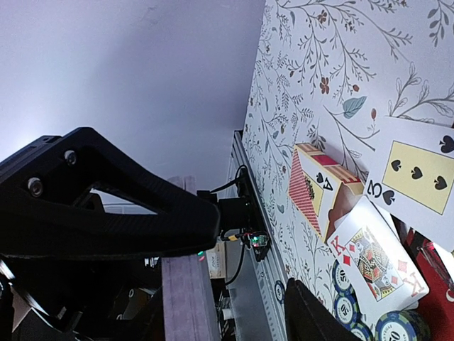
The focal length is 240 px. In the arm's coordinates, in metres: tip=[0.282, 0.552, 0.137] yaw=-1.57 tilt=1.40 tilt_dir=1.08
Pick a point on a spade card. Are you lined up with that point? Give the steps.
Spade card: pixel (418, 174)
Spot straight below the gripper: (231, 293)
Gap right in the picture ~ 0.002 m
Gap up in the picture ~ 0.047 m
Picture right, in the arm's axes = (cos(yaw), sin(yaw)) = (cos(-1.57), sin(-1.57)) = (0.001, -1.000)
Picture up, in the arm's axes = (-sin(yaw), cos(yaw)) = (1.000, 0.001)
Move = gap right * picture right + gap up * picture up = 0.002 * (0.001, -1.000) + 0.047 * (1.000, 0.001) = (0.047, -0.002) m
Target = tip + move = (0.282, 0.552) + (0.047, -0.002) = (0.329, 0.550) m
Distance to move = sqrt(0.047**2 + (-0.002)**2) = 0.047 m
Lined up (within 0.02 m)? 0.047 >= 0.02, so no
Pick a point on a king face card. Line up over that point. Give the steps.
King face card: pixel (369, 259)
Spot straight below the gripper: (231, 293)
Gap right in the picture ~ -0.041 m, ignoring height (the point only appears right of the landing spot because of the viewpoint)
Gap up in the picture ~ -0.017 m, ignoring height (the point only appears above the landing spot because of the viewpoint)
Picture right, in the arm's axes = (cos(yaw), sin(yaw)) = (cos(-1.57), sin(-1.57)) = (0.001, -1.000)
Picture up, in the arm's axes = (-sin(yaw), cos(yaw)) = (1.000, 0.001)
Move = gap right * picture right + gap up * picture up = -0.041 * (0.001, -1.000) + (-0.017) * (1.000, 0.001) = (-0.017, 0.041) m
Target = tip + move = (0.282, 0.552) + (-0.017, 0.041) = (0.265, 0.593) m
Distance to move = sqrt((-0.017)**2 + 0.041**2) = 0.044 m
Lined up already (within 0.02 m)? 0.044 >= 0.02, so no
